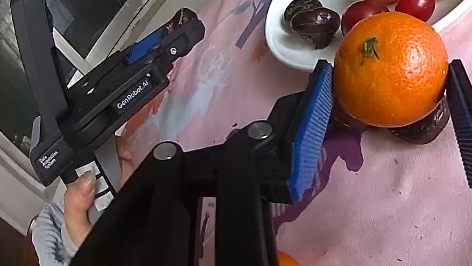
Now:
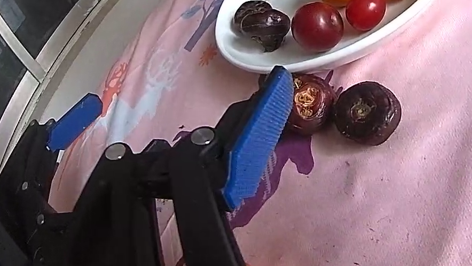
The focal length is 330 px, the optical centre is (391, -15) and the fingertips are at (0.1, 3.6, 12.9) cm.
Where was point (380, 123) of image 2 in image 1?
[428, 122]
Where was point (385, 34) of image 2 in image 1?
[435, 31]
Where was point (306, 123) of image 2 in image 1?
[356, 122]
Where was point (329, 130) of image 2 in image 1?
[379, 128]
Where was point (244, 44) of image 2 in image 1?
[295, 42]
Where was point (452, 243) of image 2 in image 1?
out of view
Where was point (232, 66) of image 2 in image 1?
[282, 65]
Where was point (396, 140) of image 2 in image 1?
[445, 139]
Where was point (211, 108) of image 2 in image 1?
[263, 106]
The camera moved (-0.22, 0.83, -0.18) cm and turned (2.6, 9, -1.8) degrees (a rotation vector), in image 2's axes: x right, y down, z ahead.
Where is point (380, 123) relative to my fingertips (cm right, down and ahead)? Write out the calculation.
In image 1: (428, 122)
Lens distortion: noticeable, but triangulation still works here
Without the rotation = (428, 122) rotated by (-2.6, -9, 1.8) degrees = (372, 140)
Disparity in y = 140 - 123 = 17 px
Pixels from centre = 140 - (-15) = 155 px
Depth = (focal length × move down - pixels from centre × move ahead) / disparity = (330 × 0.83 - 155 × (-0.18)) / 17 = (273.9 - (-27.9)) / 17 = 301.8 / 17 = 17.8 cm
Right of the camera ≈ -0.6 cm
Down from the camera ≈ 7.9 cm
From the fingertips = (right, down, depth) - fingertips = (-0.6, 7.9, 17.8) - (0.1, 3.6, 12.9) = (-0.7, 4.3, 4.9) cm
Between the fingers? no
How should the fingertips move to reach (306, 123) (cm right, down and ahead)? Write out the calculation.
In image 1: (356, 122)
Lens distortion: too large to triangulate
Depth by eye ≈ 19.1 cm
Right of the camera ≈ -5.3 cm
Down from the camera ≈ 8.7 cm
From the fingertips = (right, down, depth) - fingertips = (-5.3, 8.7, 19.1) - (0.1, 3.6, 12.9) = (-5.4, 5.1, 6.2) cm
Between the fingers? no
